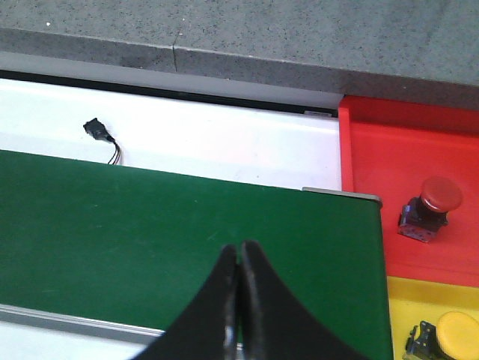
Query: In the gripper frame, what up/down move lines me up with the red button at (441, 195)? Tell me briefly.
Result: Move the gripper 7.4 cm down.
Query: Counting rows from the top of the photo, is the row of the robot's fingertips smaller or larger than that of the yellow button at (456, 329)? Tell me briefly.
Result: The row number is smaller for the robot's fingertips.
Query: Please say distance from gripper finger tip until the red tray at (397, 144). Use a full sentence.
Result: The red tray at (397, 144) sits 42.8 cm from the gripper's fingertips.
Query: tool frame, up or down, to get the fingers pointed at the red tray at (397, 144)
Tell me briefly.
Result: Move the gripper down.
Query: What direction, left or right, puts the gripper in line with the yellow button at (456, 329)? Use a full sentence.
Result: Relative to the gripper, the yellow button at (456, 329) is on the right.
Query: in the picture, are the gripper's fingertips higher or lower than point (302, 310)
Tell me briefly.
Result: The gripper's fingertips are higher in the picture.
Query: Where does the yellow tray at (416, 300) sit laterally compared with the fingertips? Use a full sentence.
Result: The lateral shift required before the jaws line up with the yellow tray at (416, 300) is 17.5 cm to the right.
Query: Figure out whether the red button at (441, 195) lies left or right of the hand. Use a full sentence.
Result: In the photo, the red button at (441, 195) is found to the right of the gripper.
